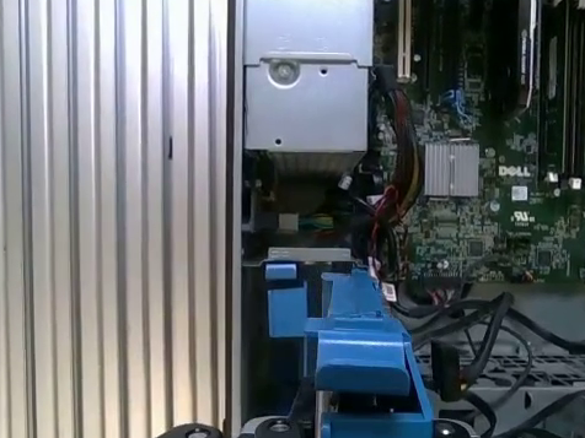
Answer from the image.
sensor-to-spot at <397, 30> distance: 39 cm.
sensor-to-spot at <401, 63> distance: 38 cm.
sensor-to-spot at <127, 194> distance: 42 cm.
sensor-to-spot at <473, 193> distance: 39 cm.
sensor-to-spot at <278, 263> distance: 26 cm.
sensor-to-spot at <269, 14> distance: 25 cm.
